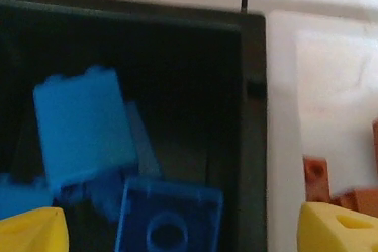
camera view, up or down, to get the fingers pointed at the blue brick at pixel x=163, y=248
down
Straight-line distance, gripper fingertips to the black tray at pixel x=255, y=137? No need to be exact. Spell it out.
two inches
